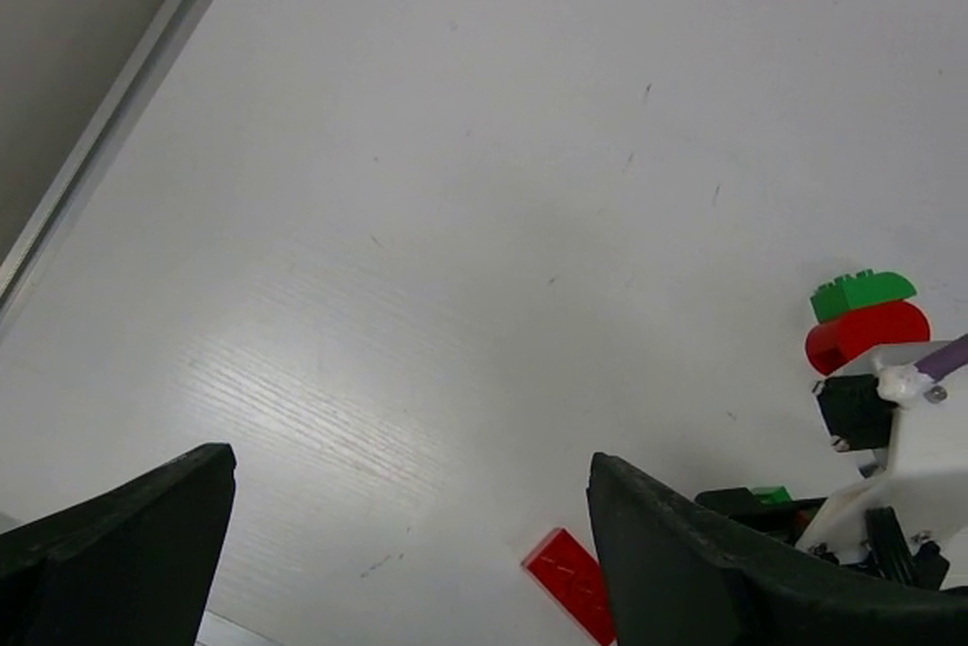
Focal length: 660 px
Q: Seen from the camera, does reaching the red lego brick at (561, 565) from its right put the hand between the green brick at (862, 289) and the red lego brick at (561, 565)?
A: yes
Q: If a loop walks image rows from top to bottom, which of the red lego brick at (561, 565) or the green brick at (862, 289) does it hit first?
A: the green brick
